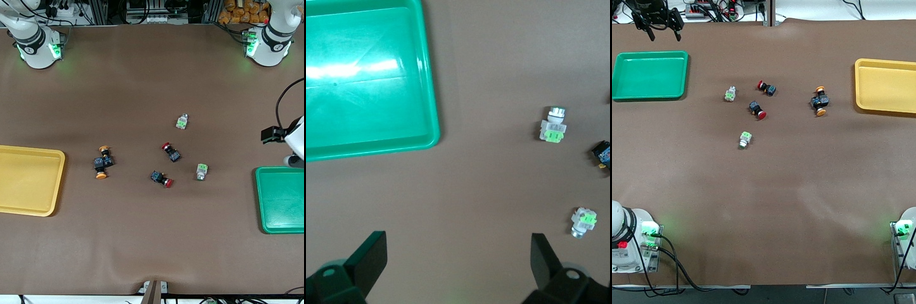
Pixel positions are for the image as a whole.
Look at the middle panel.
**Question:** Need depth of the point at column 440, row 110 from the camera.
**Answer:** 0.448 m

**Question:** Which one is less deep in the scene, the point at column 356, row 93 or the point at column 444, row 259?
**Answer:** the point at column 356, row 93

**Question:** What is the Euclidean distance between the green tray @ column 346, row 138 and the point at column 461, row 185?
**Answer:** 0.233 m

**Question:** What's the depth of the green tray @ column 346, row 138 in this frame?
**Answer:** 0.465 m

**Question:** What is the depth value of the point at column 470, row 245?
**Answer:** 0.541 m

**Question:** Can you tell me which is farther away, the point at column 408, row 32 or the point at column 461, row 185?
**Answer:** the point at column 461, row 185

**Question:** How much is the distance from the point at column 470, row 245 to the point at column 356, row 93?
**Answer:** 0.384 m

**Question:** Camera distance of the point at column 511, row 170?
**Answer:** 0.484 m

